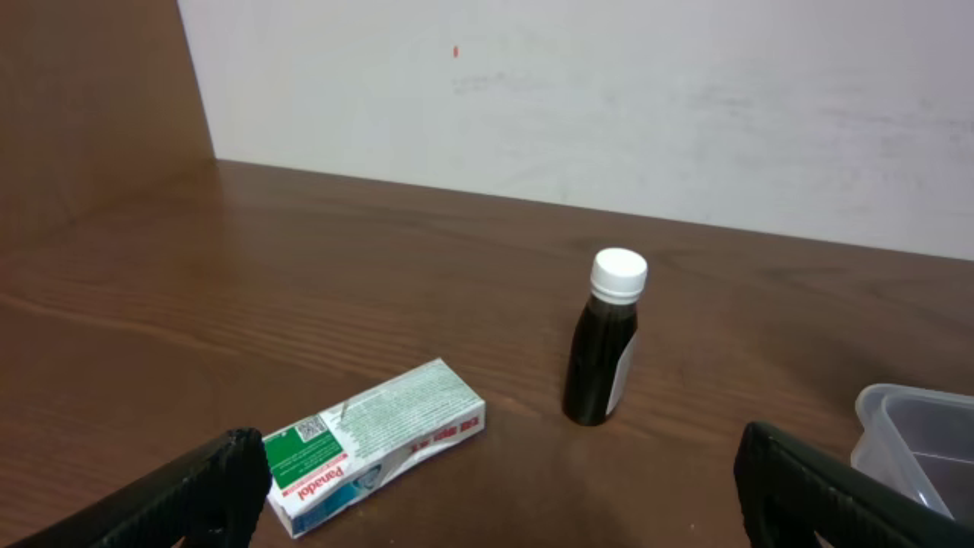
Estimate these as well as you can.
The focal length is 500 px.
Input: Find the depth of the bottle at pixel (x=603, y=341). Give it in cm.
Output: 28.6 cm
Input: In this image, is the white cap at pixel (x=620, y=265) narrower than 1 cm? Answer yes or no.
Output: No
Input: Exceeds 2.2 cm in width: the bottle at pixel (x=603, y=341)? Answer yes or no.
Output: Yes
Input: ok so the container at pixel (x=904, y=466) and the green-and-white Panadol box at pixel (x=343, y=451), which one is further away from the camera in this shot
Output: The green-and-white Panadol box
